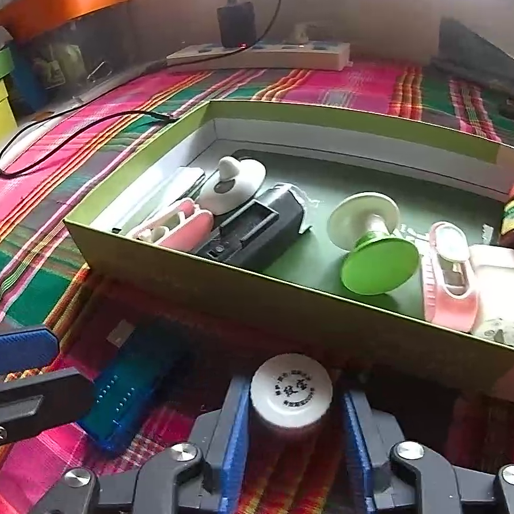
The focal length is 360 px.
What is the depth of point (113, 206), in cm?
17.6
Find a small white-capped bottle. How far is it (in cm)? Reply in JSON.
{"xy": [291, 396], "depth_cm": 11.0}
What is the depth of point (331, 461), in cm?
11.3
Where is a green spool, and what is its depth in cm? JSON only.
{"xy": [371, 248], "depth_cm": 12.9}
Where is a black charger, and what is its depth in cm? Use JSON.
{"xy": [259, 233], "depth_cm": 15.2}
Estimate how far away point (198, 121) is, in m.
0.224
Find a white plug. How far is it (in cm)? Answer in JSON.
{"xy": [509, 288], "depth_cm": 12.7}
